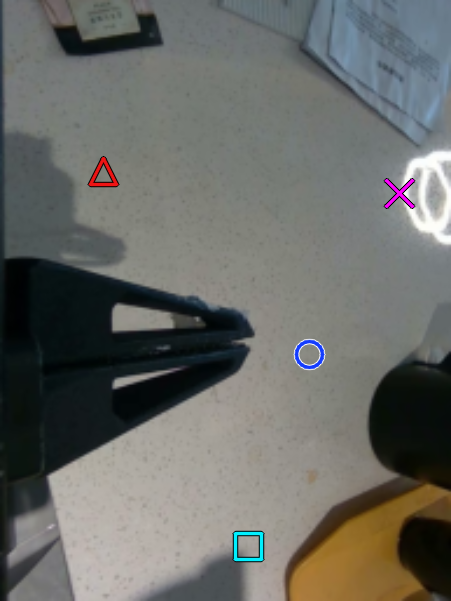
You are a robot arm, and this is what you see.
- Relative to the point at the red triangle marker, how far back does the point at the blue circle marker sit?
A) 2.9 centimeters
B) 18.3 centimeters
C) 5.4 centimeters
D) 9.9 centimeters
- D
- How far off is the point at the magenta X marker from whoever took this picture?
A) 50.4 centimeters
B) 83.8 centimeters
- A
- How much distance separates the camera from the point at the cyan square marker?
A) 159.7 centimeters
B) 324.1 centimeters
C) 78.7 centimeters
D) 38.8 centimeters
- D
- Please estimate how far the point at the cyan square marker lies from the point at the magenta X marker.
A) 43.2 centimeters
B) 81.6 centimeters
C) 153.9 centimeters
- A
